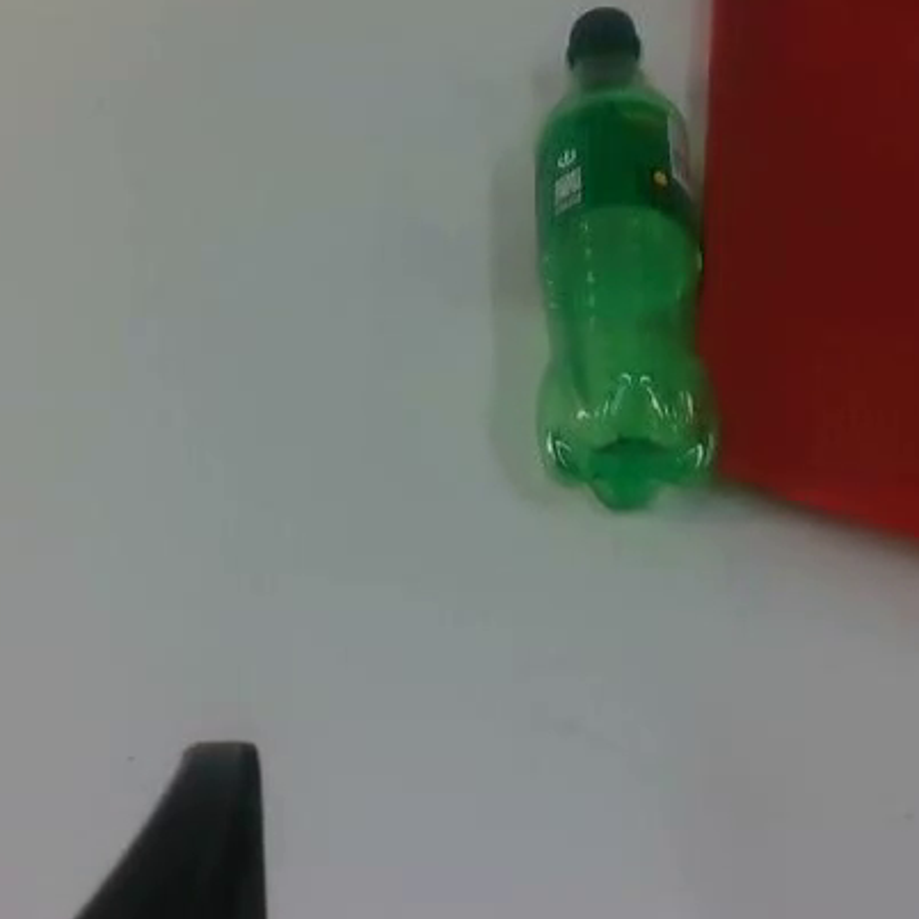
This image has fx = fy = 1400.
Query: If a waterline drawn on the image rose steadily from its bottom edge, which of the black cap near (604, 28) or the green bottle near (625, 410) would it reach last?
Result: the black cap
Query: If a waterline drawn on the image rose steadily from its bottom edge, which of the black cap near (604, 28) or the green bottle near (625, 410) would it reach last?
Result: the black cap
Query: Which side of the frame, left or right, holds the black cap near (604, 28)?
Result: right
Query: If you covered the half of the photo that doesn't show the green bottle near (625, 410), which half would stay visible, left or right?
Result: right
